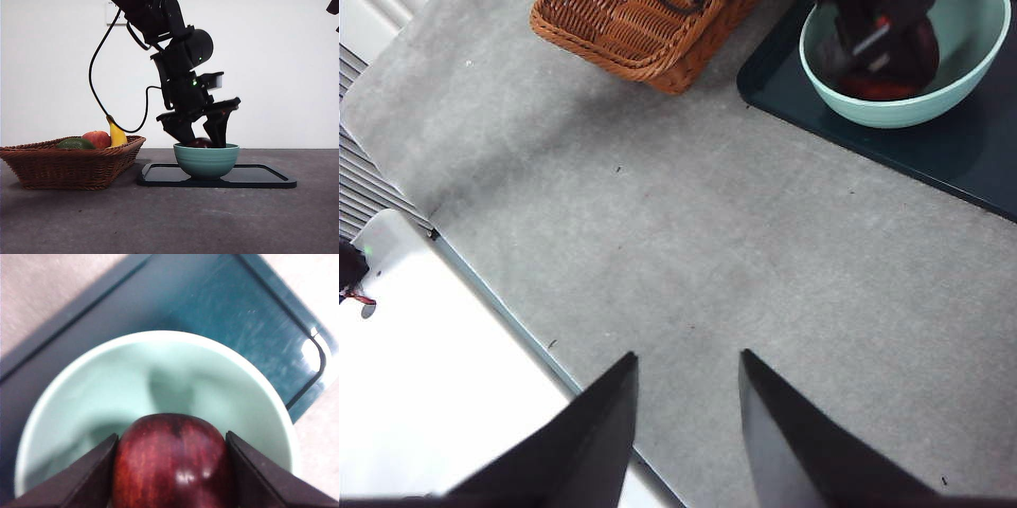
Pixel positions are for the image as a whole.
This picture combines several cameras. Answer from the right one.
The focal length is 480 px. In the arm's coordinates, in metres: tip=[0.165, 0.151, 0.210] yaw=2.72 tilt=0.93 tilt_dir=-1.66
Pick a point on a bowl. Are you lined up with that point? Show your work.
Bowl: at (964, 92)
Going straight down, the gripper lands at: (817, 446)
Error right in the picture ≈ 0.115 m
Error up in the picture ≈ 0.181 m
Picture right, in the arm's axes = (cos(yaw), sin(yaw)) = (cos(2.72), sin(2.72)) = (-0.912, 0.409)
Picture up, in the arm's axes = (-sin(yaw), cos(yaw)) = (-0.409, -0.912)
Move = error right × picture right + error up × picture up = 0.115 × (-0.912, 0.409) + 0.181 × (-0.409, -0.912) = (-0.179, -0.118) m
Target = tip + move = (0.165, 0.151) + (-0.179, -0.118) = (-0.014, 0.033) m
Distance to move = √((-0.179)² + (-0.118)²) = 0.214 m
Lined up (within 0.02 m)? 0.214 ≥ 0.02, so no
